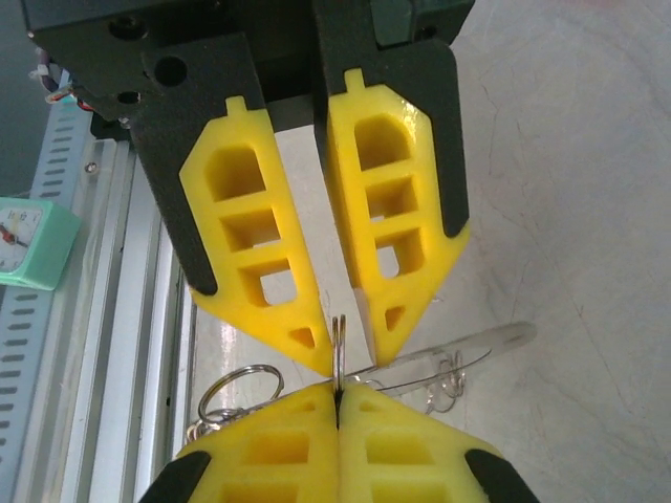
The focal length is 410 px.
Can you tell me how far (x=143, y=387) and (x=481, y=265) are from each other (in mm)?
242

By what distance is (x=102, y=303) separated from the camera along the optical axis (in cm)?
29.9

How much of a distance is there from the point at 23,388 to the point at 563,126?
43.5 cm

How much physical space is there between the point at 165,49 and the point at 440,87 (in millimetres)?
56

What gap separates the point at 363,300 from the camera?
9.5 cm

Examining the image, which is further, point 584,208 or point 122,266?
point 122,266

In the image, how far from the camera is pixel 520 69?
0.335 metres

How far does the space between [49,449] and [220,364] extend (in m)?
0.121

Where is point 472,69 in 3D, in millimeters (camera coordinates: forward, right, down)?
(340, 118, -152)

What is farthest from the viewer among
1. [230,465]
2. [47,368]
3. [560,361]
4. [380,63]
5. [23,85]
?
[23,85]

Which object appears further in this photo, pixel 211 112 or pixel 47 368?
pixel 47 368

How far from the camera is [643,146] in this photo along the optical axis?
0.299m

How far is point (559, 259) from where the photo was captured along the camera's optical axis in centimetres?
27.5

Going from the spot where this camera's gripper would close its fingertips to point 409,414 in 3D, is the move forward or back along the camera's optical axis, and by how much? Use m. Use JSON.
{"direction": "back", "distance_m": 0.017}

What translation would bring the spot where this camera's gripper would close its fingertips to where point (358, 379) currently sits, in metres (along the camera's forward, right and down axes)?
(0.167, 0.016, 0.045)

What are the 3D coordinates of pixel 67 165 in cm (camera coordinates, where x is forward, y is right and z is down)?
(34.6, -22.3, -7.4)

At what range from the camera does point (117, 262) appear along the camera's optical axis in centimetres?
31.3

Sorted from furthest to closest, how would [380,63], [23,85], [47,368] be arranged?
[23,85], [47,368], [380,63]

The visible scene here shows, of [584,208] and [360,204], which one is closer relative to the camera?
[360,204]

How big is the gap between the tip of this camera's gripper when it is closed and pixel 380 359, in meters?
0.015

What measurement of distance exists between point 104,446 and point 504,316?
271mm

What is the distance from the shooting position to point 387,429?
71mm

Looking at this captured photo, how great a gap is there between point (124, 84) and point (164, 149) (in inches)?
0.97

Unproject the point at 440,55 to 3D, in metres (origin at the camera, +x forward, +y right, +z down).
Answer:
(0.083, 0.022, -0.040)

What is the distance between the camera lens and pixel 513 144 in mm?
311

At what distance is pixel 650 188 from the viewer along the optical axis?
28.7 cm

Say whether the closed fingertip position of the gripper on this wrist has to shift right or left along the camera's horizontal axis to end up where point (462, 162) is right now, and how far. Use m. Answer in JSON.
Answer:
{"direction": "right", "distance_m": 0.027}
